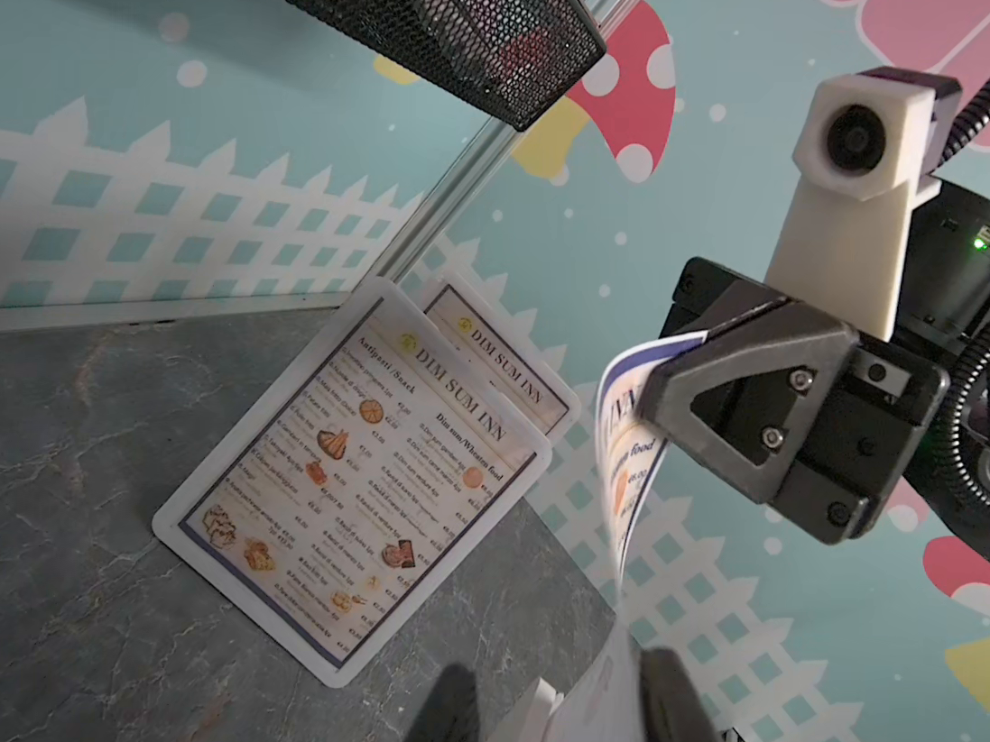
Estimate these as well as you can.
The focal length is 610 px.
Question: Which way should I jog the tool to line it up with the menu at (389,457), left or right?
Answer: Left.

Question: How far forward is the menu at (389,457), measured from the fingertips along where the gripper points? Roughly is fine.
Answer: Still 27cm.

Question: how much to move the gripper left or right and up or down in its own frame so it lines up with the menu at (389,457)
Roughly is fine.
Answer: Go 11cm to the left and 15cm down.

